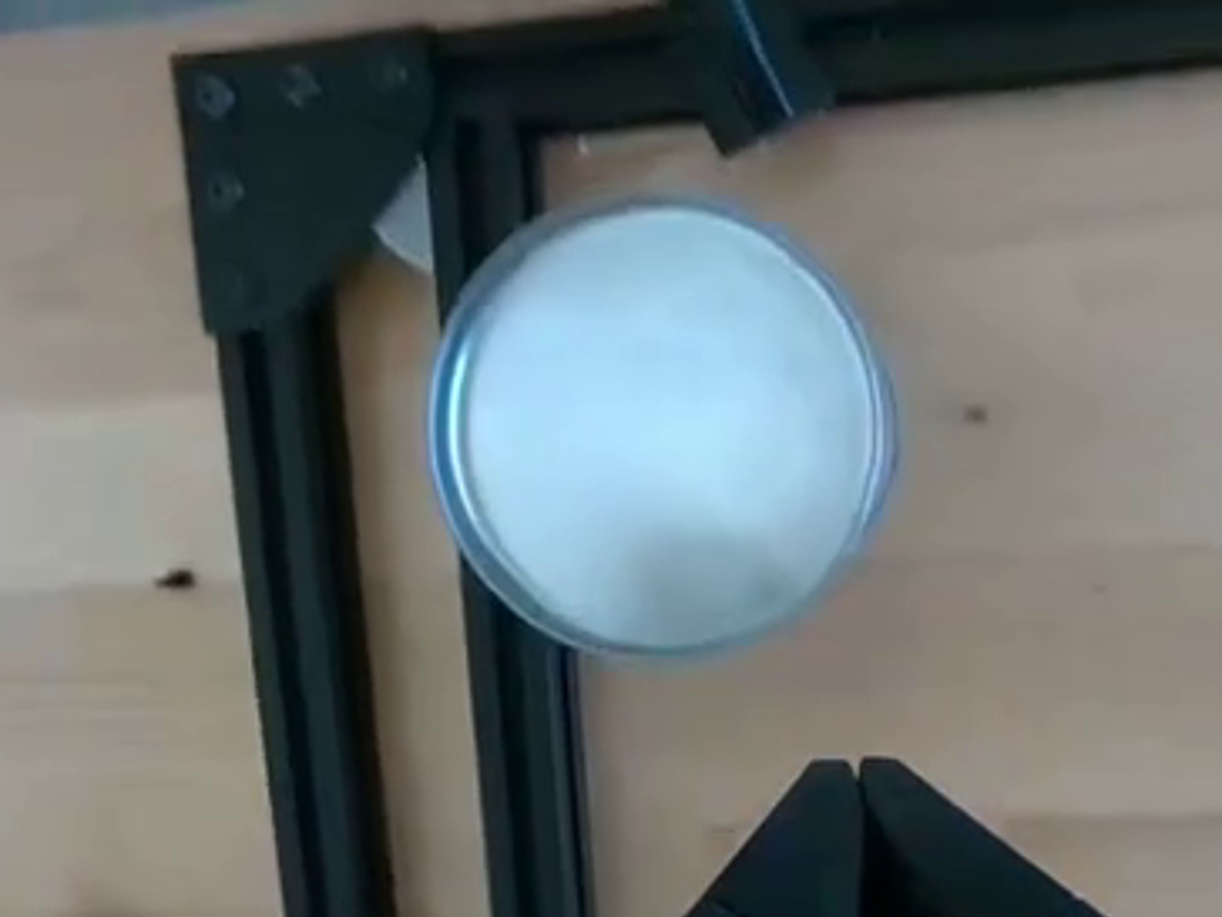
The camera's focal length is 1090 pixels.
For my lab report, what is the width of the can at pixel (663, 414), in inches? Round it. around 3 in
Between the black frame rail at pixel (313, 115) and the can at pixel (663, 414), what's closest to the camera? the can
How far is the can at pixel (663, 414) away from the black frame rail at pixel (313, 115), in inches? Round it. around 5 in
